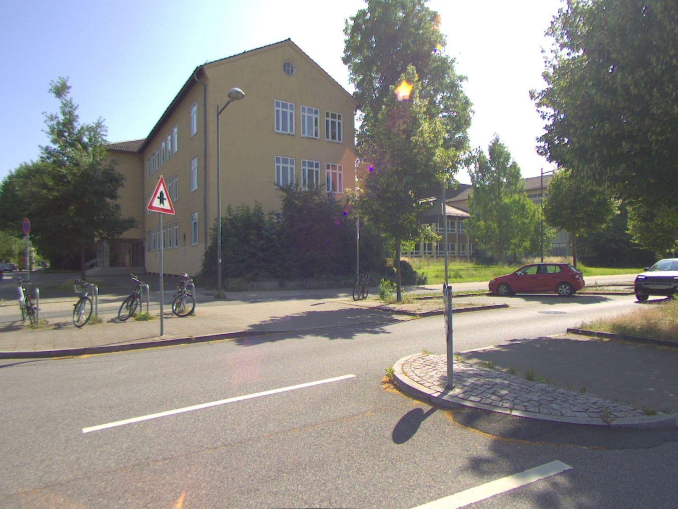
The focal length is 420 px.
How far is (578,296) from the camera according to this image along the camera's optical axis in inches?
634

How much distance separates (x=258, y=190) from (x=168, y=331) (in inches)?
754

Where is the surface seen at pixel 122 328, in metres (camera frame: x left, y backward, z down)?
(4.60, -8.60, 1.51)

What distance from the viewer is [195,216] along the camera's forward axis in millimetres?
26756

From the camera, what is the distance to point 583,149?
8840 millimetres

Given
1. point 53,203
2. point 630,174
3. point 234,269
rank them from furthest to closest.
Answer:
point 53,203 > point 234,269 > point 630,174

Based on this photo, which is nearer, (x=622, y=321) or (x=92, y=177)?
(x=622, y=321)

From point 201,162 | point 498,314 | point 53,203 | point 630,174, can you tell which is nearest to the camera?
point 630,174

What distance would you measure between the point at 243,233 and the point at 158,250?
1915cm

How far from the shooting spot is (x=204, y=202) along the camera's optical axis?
83.0ft

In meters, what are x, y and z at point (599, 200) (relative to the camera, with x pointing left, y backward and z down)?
(-11.89, -19.84, -2.36)

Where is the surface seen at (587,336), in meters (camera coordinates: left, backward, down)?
(-4.41, -7.66, 1.39)

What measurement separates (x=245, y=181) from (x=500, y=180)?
33.5 m

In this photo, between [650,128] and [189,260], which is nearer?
[650,128]

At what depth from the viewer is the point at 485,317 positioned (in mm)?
10537

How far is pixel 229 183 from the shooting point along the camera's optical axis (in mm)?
25592

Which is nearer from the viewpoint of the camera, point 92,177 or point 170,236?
point 92,177

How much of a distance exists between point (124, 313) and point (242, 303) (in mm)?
3750

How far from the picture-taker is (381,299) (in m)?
14.1

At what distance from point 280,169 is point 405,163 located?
15854 mm

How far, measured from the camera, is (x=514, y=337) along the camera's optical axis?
739 centimetres

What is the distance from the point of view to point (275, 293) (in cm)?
1670

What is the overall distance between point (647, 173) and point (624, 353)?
3644mm
